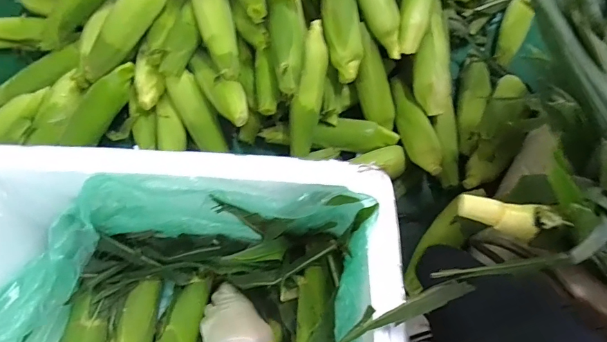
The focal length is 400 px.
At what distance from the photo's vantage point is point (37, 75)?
2.511ft

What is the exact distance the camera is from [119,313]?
558mm

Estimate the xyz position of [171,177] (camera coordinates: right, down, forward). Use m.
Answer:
(-0.129, 0.006, 0.389)

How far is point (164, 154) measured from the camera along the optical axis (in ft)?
1.334

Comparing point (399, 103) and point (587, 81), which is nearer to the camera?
point (587, 81)

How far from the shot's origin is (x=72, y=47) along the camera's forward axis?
0.757 metres

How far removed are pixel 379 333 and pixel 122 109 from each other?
1.999 feet

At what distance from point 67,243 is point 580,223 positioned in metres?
0.481

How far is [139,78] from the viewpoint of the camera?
70.2 centimetres

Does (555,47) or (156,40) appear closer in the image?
(555,47)

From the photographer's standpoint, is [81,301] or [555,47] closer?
[555,47]

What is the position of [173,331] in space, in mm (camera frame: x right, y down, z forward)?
(-178, 219, 545)

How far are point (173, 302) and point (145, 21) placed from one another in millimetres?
460

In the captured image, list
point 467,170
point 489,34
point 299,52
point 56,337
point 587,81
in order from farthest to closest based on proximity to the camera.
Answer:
point 489,34 > point 467,170 > point 299,52 > point 56,337 > point 587,81

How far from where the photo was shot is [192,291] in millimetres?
571

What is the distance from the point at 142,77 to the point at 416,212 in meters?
0.543

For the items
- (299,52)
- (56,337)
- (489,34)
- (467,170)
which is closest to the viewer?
(56,337)

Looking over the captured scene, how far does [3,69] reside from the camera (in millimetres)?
777

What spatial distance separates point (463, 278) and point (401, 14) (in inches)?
20.89

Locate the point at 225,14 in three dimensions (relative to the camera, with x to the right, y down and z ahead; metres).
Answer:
(-0.132, -0.262, 0.670)

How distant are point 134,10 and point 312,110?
0.335m

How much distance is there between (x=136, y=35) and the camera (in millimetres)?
673

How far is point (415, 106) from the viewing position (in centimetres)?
70.7
